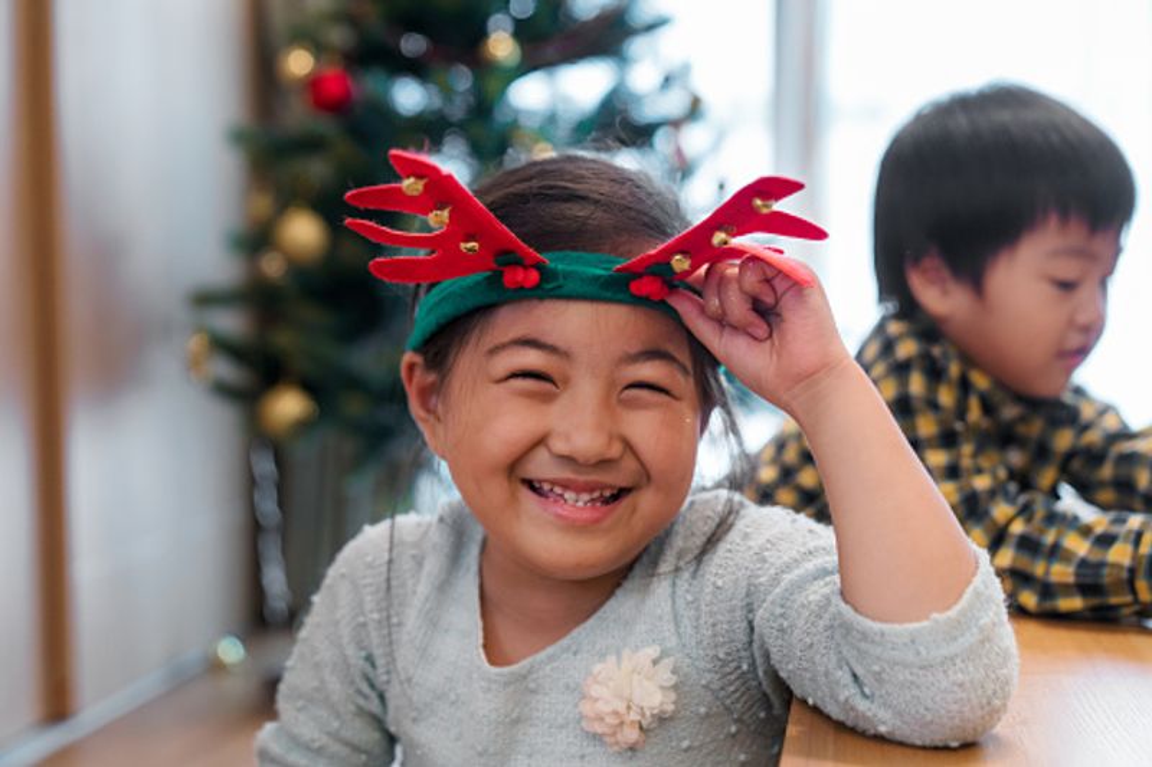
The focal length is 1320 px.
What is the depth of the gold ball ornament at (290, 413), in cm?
261.3
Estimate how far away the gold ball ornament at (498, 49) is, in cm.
249.6
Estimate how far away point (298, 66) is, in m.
2.65
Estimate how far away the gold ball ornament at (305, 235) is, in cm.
259.0
